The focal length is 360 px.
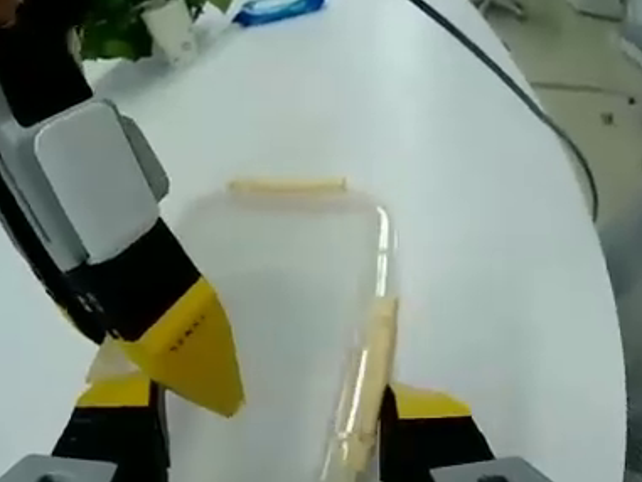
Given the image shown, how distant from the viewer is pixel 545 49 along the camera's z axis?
1.77 meters

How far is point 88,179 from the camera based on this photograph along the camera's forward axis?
0.196ft

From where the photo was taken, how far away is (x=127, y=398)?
0.251 feet

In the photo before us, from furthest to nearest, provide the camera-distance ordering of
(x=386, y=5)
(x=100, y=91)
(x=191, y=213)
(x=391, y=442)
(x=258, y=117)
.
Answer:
(x=100, y=91), (x=386, y=5), (x=258, y=117), (x=191, y=213), (x=391, y=442)

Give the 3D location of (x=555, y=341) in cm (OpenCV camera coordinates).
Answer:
(13.4, 5.8, 16.5)

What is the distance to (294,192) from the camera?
27.1 cm

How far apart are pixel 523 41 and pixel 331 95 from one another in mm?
2376

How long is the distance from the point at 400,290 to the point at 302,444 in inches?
3.99

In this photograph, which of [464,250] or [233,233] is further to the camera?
[233,233]

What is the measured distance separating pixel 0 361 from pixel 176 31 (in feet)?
1.73

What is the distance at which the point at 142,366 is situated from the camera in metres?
0.08

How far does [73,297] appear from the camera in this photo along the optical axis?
0.392 ft

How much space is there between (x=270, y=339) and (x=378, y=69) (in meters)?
0.32

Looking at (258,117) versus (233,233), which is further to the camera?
(258,117)

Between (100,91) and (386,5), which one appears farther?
(100,91)

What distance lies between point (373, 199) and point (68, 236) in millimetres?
214

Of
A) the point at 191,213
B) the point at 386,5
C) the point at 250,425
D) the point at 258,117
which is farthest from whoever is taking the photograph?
the point at 386,5

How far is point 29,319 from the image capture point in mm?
236

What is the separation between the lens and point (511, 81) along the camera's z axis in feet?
1.00

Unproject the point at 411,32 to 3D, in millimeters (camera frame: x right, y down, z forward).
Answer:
(137, -283, 427)

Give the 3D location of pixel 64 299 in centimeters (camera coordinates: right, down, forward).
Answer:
(-10.3, 2.6, 11.8)

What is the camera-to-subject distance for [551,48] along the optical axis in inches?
69.94

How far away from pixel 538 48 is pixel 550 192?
7.793ft
